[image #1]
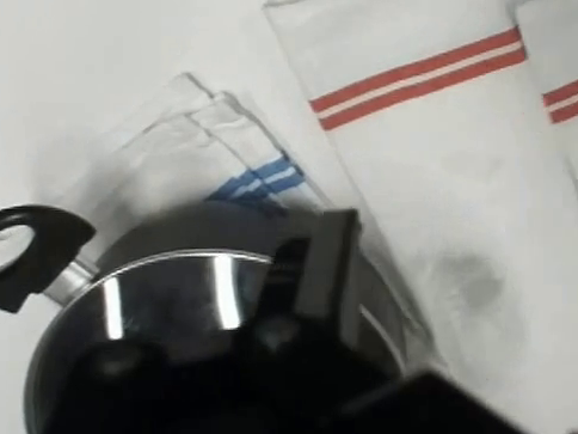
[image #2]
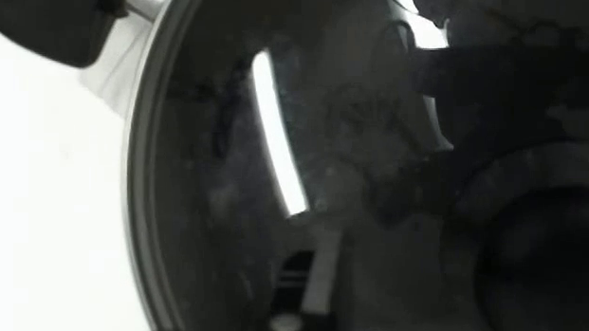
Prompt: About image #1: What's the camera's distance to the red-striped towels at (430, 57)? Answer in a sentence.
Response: The camera is 23.0 inches from the red-striped towels at (430, 57).

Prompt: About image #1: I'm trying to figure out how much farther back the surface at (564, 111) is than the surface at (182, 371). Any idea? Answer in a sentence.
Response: The gap is 18.5 inches.

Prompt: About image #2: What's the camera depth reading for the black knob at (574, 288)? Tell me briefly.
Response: Looks like 5.8 inches.

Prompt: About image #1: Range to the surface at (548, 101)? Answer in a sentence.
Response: That's 23.1 inches.

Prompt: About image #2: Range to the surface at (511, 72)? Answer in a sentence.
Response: The camera is 7.0 inches from the surface at (511, 72).

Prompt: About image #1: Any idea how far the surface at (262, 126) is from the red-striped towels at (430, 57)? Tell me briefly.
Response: Estimated: 5.0 inches.

